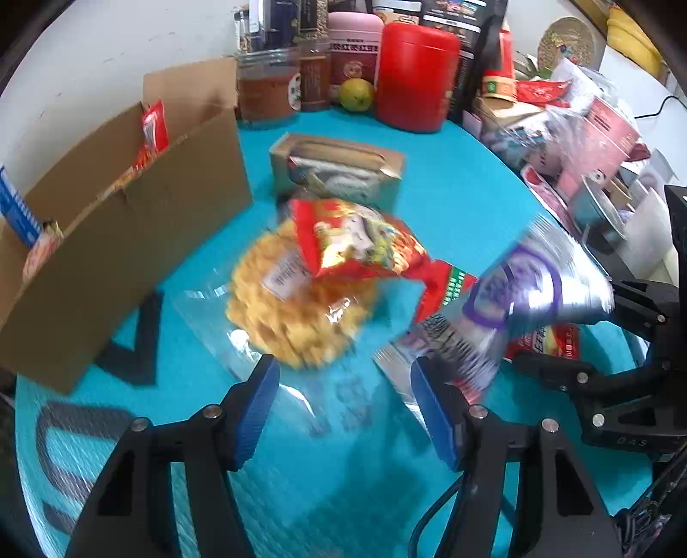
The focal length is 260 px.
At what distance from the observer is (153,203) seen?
118mm

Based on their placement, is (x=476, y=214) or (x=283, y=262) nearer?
(x=283, y=262)

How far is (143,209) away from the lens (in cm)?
11.4

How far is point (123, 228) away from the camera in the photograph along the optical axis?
108mm

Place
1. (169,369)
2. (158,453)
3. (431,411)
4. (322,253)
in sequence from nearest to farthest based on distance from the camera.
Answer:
(158,453) < (431,411) < (322,253) < (169,369)

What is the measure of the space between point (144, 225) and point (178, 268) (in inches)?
2.08

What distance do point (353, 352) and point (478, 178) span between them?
0.774 feet

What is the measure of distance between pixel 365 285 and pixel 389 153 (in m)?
0.109

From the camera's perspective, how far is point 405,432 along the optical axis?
0.123 m

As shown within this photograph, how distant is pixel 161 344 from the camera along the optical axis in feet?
0.454

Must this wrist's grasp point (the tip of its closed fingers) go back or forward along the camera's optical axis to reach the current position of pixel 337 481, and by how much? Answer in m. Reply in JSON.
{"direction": "back", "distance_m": 0.023}

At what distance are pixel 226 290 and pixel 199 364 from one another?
51mm

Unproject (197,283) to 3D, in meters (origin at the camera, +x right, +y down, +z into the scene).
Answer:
(-0.100, -0.005, 0.163)

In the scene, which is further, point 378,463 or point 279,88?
point 279,88

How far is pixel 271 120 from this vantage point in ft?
0.891

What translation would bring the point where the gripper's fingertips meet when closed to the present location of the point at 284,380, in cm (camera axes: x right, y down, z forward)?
(-3.1, 1.4, 0.4)

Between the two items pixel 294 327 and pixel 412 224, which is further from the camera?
pixel 412 224

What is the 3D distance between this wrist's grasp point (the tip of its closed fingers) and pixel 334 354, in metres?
0.005

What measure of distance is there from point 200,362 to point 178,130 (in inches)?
9.13

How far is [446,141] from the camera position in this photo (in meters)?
0.288

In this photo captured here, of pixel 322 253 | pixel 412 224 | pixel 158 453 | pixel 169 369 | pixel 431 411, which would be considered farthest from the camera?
pixel 412 224

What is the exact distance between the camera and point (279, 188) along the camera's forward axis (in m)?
0.203

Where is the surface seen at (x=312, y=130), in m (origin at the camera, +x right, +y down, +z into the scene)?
(-0.037, -0.200, 0.285)

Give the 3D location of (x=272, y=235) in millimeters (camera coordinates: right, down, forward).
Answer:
(-43, -34, 156)

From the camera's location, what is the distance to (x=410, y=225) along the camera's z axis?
0.200 metres

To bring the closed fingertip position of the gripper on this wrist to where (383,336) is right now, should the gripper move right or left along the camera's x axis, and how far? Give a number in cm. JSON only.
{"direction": "right", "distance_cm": 2.4}

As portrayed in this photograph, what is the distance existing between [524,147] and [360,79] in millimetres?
247
